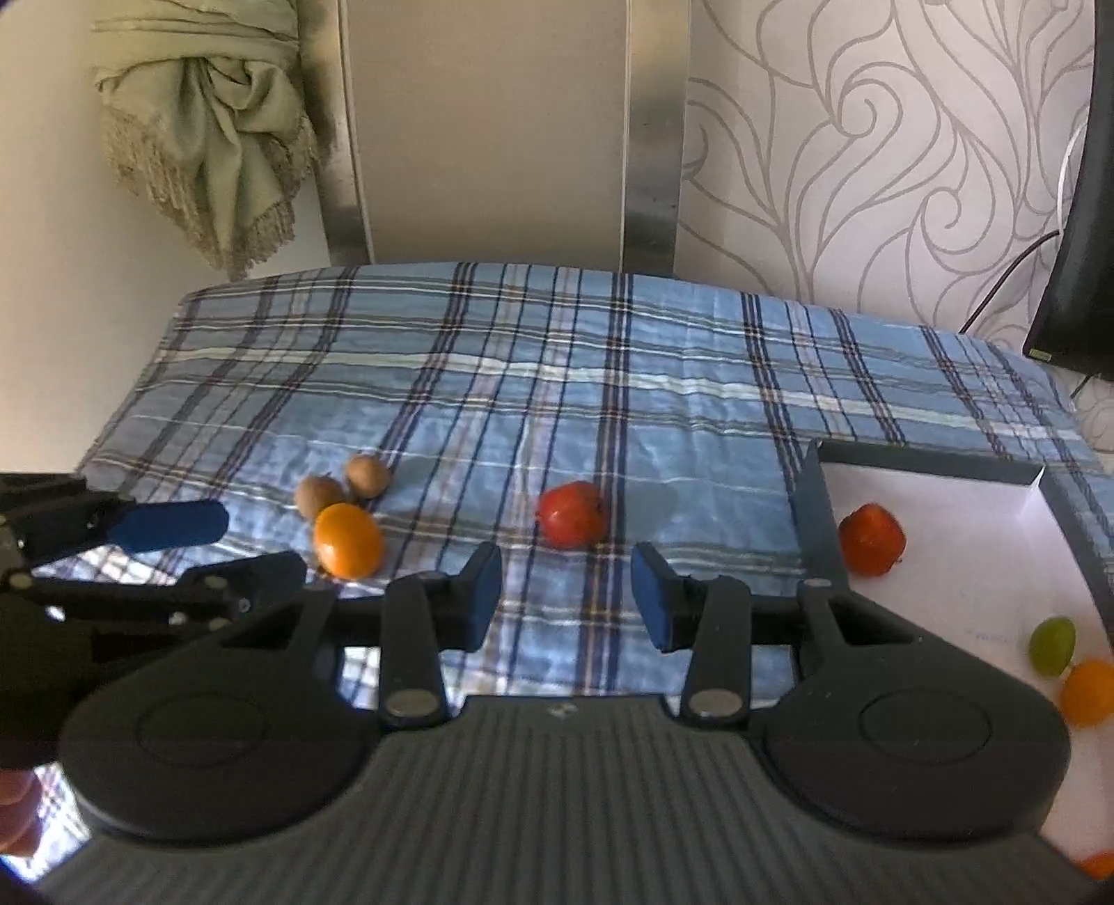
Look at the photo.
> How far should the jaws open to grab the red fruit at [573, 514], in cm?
3.1 centimetres.
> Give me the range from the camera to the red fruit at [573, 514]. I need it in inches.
8.9 inches.
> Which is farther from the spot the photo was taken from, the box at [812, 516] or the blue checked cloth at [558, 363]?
The blue checked cloth.
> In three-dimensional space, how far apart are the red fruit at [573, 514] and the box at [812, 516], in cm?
11.0 centimetres.
